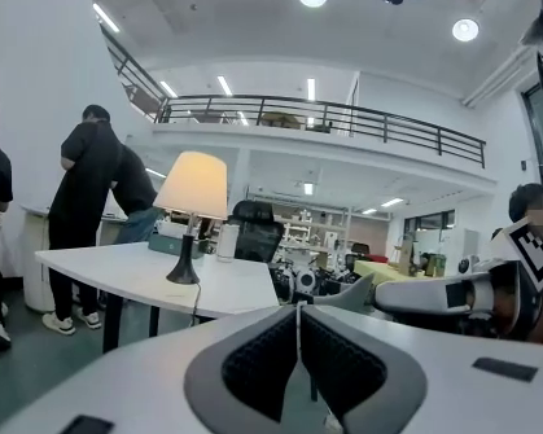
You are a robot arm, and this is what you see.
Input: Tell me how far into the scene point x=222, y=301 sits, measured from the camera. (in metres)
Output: 0.43
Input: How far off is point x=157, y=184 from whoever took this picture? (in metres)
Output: 5.50
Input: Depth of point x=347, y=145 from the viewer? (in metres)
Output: 3.23
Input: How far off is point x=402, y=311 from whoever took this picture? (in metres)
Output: 0.12
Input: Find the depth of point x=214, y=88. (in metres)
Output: 4.84
